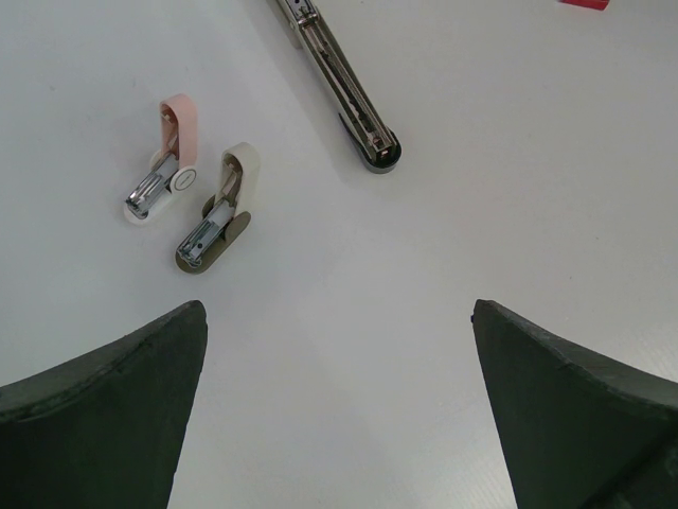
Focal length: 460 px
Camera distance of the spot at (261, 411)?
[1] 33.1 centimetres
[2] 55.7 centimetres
[1]
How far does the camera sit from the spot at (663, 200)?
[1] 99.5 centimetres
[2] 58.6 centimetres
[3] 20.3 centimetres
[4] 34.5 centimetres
[4]
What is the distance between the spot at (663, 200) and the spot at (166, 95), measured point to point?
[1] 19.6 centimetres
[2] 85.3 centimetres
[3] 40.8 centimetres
[3]
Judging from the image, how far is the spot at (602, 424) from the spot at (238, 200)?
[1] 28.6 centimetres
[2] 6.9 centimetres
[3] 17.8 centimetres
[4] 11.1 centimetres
[1]
